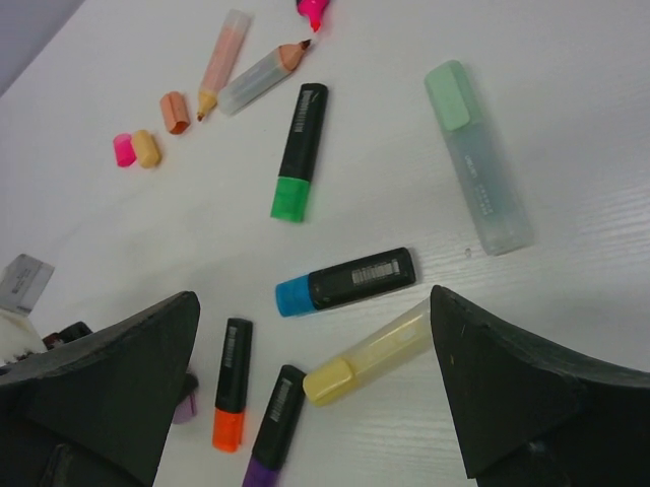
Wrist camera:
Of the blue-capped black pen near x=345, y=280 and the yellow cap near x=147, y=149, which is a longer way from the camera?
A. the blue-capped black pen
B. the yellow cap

B. the yellow cap

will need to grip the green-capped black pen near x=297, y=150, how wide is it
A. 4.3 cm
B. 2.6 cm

B. 2.6 cm

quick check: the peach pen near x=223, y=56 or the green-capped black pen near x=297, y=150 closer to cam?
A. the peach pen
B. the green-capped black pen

B. the green-capped black pen

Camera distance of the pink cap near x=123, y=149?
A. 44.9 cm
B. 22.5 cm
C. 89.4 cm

A. 44.9 cm

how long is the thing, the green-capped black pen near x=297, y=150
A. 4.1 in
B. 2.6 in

A. 4.1 in

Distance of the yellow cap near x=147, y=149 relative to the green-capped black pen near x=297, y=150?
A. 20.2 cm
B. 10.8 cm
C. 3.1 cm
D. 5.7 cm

A. 20.2 cm

